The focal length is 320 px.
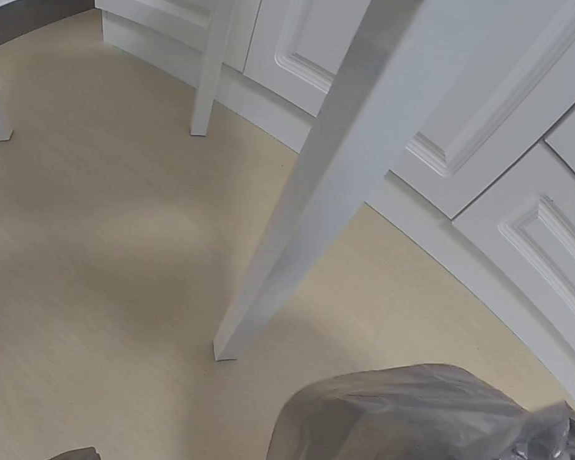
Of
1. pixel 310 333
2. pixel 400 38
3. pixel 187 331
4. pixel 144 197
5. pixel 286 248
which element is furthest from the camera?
pixel 144 197

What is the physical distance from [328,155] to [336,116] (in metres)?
0.014

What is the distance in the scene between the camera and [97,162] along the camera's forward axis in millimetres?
440

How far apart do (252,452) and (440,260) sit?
0.433 metres

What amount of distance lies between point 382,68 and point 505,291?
1.788 feet

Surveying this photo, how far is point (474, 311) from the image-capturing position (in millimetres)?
516

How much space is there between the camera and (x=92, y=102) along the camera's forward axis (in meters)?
0.515

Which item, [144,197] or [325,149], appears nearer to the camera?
[325,149]

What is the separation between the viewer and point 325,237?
15.4 centimetres

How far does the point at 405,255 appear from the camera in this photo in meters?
0.532

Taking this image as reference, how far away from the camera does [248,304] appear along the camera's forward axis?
214 millimetres

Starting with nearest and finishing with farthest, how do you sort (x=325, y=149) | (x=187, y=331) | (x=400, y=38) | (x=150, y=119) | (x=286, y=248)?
(x=400, y=38) → (x=325, y=149) → (x=286, y=248) → (x=187, y=331) → (x=150, y=119)

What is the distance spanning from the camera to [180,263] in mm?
390

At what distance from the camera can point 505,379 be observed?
0.459 meters

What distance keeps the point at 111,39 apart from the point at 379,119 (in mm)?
784

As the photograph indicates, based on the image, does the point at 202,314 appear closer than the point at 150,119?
Yes

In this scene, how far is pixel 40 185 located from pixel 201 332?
0.317 meters

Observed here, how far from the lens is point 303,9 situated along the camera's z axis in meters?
0.413

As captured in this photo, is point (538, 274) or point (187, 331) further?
point (538, 274)

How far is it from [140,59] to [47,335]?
599mm

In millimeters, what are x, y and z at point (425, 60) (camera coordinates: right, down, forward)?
(39, -48, 86)

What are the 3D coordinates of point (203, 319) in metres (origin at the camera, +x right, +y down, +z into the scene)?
(-0.097, 0.102, 0.358)

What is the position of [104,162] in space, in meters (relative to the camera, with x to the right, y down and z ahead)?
(-0.271, -0.112, 0.445)
